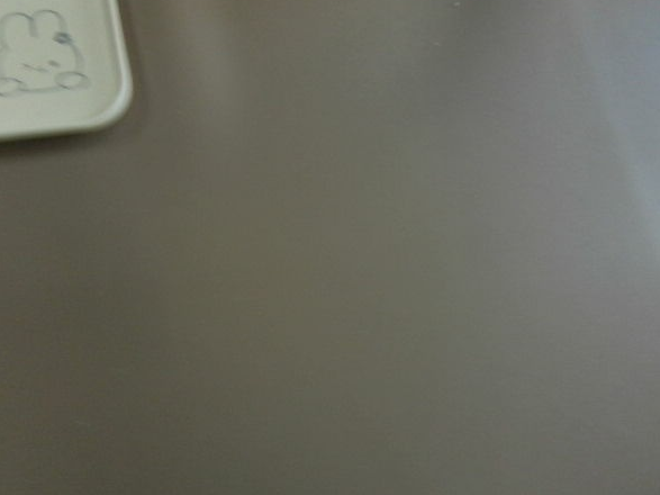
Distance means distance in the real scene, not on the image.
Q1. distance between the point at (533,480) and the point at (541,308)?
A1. roughly 11.6 centimetres

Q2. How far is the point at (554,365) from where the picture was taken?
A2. roughly 36.1 centimetres

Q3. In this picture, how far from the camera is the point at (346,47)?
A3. roughly 40.5 centimetres

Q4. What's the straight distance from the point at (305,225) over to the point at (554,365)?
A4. roughly 20.0 centimetres

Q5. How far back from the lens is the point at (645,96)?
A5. roughly 43.6 centimetres

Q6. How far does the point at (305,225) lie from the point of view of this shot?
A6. roughly 36.2 centimetres

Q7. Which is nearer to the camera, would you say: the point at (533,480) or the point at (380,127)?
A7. the point at (533,480)

